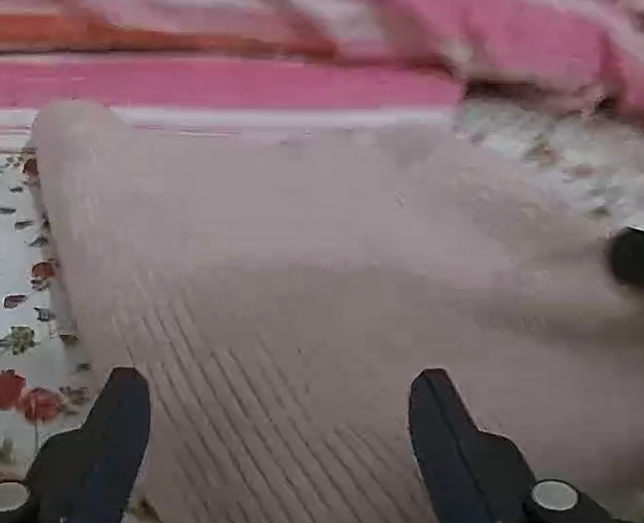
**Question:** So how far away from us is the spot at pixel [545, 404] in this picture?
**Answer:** 0.167 metres.

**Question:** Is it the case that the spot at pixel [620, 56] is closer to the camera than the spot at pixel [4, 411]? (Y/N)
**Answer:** N.

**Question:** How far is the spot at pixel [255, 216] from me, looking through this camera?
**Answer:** 0.228 metres.

